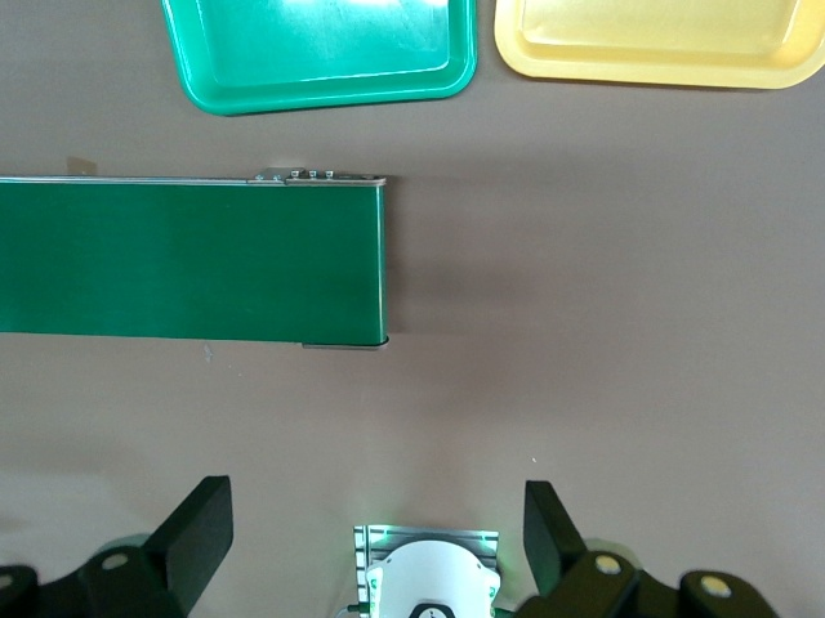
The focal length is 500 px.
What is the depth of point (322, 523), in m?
0.69
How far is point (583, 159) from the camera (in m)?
0.46
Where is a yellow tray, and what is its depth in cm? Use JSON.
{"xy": [731, 44], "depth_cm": 40.6}
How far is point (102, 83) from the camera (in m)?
0.45
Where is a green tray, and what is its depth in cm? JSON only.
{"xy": [253, 54], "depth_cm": 43.3}
